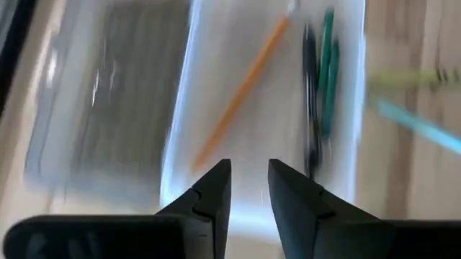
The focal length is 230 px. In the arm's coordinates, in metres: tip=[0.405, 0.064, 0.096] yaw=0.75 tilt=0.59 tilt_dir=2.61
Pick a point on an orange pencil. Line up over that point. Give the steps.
Orange pencil: at (241, 91)
Spot straight below the gripper: (265, 176)
Gap right in the picture ≈ -0.018 m
Gap up in the picture ≈ 0.077 m
Picture right, in the arm's axes = (cos(yaw), sin(yaw)) = (cos(0.75), sin(0.75)) = (0.732, 0.682)
Picture up, in the arm's axes = (-sin(yaw), cos(yaw)) = (-0.682, 0.732)
Move = gap right × picture right + gap up × picture up = -0.018 × (0.732, 0.682) + 0.077 × (-0.682, 0.732) = (-0.066, 0.044) m
Target = tip + move = (0.405, 0.064) + (-0.066, 0.044) = (0.339, 0.108) m
Distance to move = √((-0.066)² + 0.044²) = 0.079 m
Already lined up (within 0.02 m)? 0.079 ≥ 0.02, so no
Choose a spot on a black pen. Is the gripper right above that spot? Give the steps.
Black pen: at (310, 108)
Spot straight below the gripper: (265, 176)
Gap right in the picture ≈ 0.041 m
Gap up in the picture ≈ 0.057 m
Picture right, in the arm's axes = (cos(yaw), sin(yaw)) = (cos(0.75), sin(0.75)) = (0.732, 0.682)
Picture up, in the arm's axes = (-sin(yaw), cos(yaw)) = (-0.682, 0.732)
Move = gap right × picture right + gap up × picture up = 0.041 × (0.732, 0.682) + 0.057 × (-0.682, 0.732) = (-0.009, 0.070) m
Target = tip + move = (0.405, 0.064) + (-0.009, 0.070) = (0.396, 0.134) m
Distance to move = √((-0.009)² + 0.070²) = 0.071 m
Lined up (within 0.02 m)? 0.071 ≥ 0.02, so no
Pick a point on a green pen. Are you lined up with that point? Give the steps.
Green pen: at (331, 72)
Spot straight below the gripper: (265, 176)
Gap right in the picture ≈ 0.061 m
Gap up in the picture ≈ 0.088 m
Picture right, in the arm's axes = (cos(yaw), sin(yaw)) = (cos(0.75), sin(0.75)) = (0.732, 0.682)
Picture up, in the arm's axes = (-sin(yaw), cos(yaw)) = (-0.682, 0.732)
Move = gap right × picture right + gap up × picture up = 0.061 × (0.732, 0.682) + 0.088 × (-0.682, 0.732) = (-0.015, 0.106) m
Target = tip + move = (0.405, 0.064) + (-0.015, 0.106) = (0.390, 0.170) m
Distance to move = √((-0.015)² + 0.106²) = 0.107 m
Lined up (within 0.02 m)? 0.107 ≥ 0.02, so no
